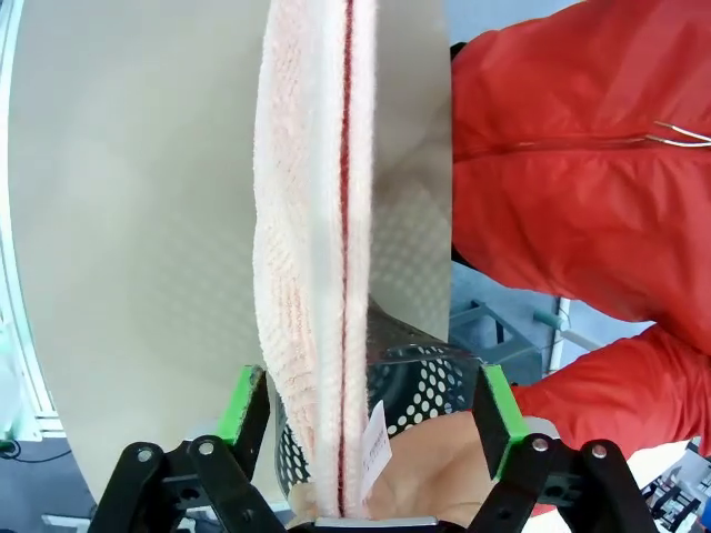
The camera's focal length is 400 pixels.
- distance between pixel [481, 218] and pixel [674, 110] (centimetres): 30
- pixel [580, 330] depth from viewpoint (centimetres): 184
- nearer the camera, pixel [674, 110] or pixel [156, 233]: pixel [674, 110]
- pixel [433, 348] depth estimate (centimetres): 36
